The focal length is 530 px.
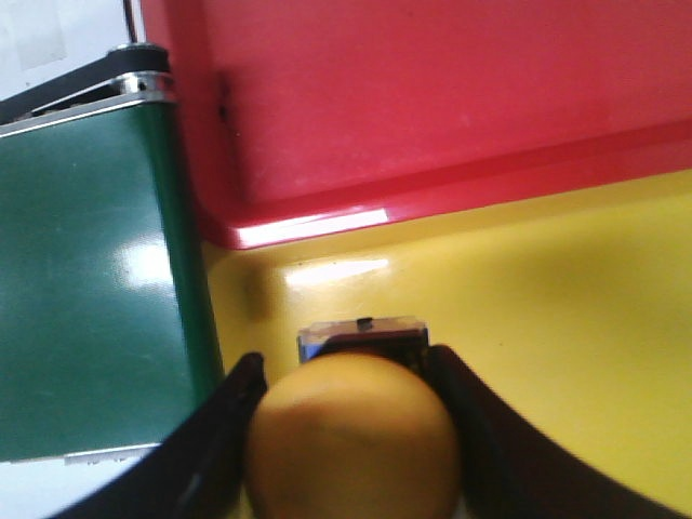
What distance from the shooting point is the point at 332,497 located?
81 millimetres

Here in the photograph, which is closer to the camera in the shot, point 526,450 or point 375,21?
point 526,450

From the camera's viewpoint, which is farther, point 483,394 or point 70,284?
point 70,284

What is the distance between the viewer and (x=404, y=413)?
84 millimetres

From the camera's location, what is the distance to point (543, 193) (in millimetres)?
242

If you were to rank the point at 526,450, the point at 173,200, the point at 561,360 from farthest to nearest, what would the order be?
the point at 561,360 > the point at 173,200 > the point at 526,450

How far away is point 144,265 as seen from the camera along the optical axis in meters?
0.236

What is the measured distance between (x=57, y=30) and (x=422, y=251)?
246mm

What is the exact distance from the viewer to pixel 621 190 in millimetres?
260

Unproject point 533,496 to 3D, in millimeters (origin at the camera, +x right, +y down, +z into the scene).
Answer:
(22, 29, 63)

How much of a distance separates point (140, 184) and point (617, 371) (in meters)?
0.245

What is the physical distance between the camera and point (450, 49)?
0.274 m

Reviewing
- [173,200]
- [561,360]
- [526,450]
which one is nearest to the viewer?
[526,450]

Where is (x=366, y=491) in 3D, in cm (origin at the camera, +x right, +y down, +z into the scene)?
(0.4, 3.7, 8.0)

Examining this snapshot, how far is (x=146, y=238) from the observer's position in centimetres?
23.5

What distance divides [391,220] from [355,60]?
3.64 inches

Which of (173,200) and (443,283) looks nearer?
(173,200)

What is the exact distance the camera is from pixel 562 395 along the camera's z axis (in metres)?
0.273

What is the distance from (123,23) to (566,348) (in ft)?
0.978

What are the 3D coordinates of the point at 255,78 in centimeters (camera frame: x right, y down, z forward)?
(-4.7, -9.2, 29.1)

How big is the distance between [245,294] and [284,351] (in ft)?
0.127

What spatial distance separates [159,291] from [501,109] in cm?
18.7

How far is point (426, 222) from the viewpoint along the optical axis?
10.03 inches
